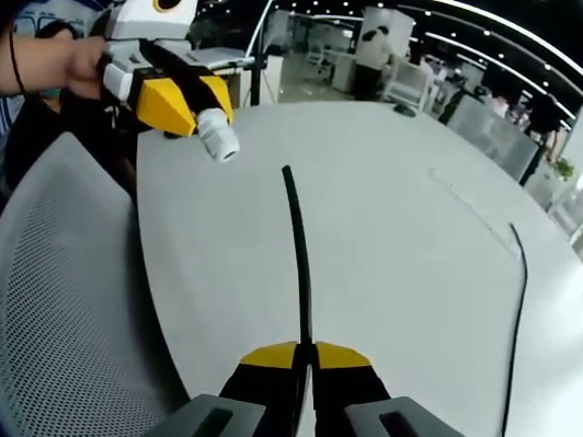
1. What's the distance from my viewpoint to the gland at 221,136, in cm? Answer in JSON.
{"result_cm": 12.1}
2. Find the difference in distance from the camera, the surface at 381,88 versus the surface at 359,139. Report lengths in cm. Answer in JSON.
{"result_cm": 228.5}
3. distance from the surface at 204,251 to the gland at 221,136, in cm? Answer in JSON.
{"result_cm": 17.8}
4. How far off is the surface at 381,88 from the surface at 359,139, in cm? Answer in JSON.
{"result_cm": 308.3}
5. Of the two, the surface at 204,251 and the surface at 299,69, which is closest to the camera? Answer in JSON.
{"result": "surface at 204,251"}
